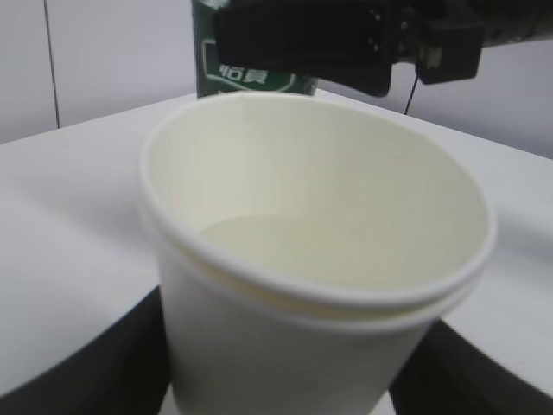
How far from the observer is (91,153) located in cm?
37.2

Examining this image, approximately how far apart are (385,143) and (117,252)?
199 mm

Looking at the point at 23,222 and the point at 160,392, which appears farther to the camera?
the point at 23,222

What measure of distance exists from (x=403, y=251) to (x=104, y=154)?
326mm

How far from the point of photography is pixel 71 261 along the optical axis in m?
0.246

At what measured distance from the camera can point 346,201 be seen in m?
0.123

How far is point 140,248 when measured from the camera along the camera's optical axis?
0.266 metres

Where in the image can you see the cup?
(251, 78)

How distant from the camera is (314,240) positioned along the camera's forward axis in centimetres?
13.2

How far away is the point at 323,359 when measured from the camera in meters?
0.069

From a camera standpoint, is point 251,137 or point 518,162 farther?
point 518,162

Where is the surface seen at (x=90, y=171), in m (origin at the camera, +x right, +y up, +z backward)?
(-0.150, 0.018, -0.344)

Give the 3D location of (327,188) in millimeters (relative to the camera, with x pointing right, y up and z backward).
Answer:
(15, 1, -124)

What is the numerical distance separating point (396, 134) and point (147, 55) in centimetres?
44.5

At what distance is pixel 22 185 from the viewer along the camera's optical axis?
0.311 metres

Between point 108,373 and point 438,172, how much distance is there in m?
0.082

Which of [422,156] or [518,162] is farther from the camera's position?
[518,162]

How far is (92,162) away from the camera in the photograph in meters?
0.358
